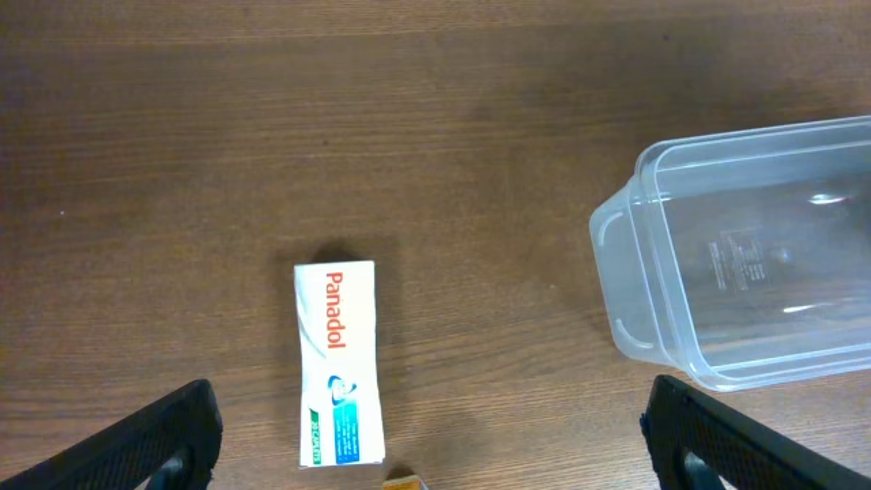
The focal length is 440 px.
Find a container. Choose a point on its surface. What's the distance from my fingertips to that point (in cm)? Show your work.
Where the fingertips would meet: at (432, 402), depth: about 9.5 cm
Container: at (730, 232), depth: about 33.7 cm
Ahead = object depth - fingertip depth = 33.7 - 9.5 = 24.2 cm
Right of the fingertips: about 22.7 cm
Down from the fingertips: about -4.5 cm
Total distance = sqrt(ahead^2 + right^2 + down^2) = sqrt(24.2^2 + 22.7^2 + (-4.5)^2) = 33.5 cm
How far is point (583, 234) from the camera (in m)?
0.331
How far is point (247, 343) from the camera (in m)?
0.296
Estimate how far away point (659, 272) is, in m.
0.230
